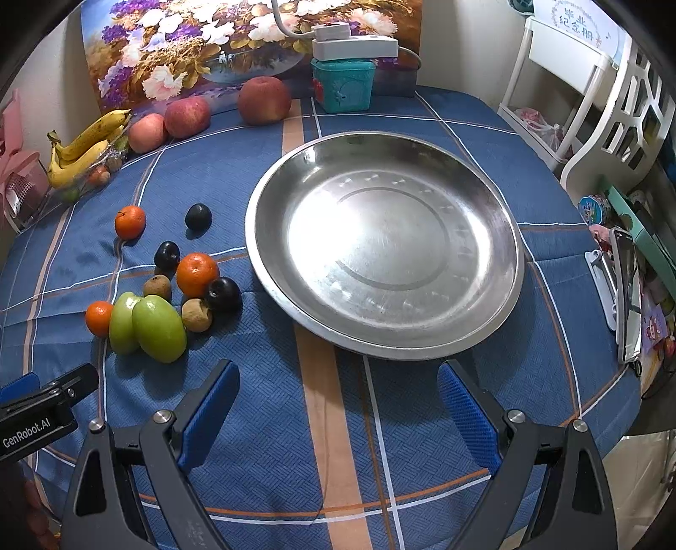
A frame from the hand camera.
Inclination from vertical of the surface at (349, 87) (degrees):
1
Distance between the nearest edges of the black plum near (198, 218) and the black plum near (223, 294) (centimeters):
8
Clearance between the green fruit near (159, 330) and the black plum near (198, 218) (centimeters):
9
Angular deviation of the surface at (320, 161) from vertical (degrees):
37
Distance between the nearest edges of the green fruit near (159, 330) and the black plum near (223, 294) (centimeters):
2
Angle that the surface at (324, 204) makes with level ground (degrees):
3
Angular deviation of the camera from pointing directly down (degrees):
28
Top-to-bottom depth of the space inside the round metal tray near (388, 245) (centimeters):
3
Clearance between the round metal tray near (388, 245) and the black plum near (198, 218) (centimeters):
5
